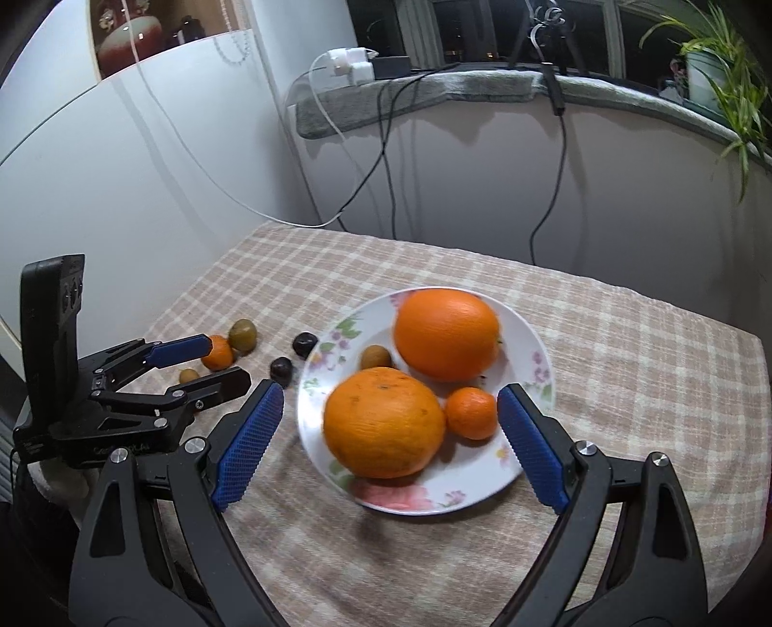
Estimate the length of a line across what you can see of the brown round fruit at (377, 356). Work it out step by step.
Real span ~ 2.3 cm
Edges: (360, 358), (391, 355)
Span in the image = sqrt((391 - 360)**2 + (358 - 355)**2) = 31 px
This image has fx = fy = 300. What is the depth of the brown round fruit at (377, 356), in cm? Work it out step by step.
Depth = focal length * real span / span in the image = 300 * 2.3 / 31 = 22.3 cm
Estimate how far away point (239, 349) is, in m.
0.283
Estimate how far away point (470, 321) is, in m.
0.180
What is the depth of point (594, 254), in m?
0.375
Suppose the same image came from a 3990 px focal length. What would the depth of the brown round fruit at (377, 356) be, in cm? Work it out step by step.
Depth = focal length * real span / span in the image = 3990 * 2.3 / 31 = 296.0 cm
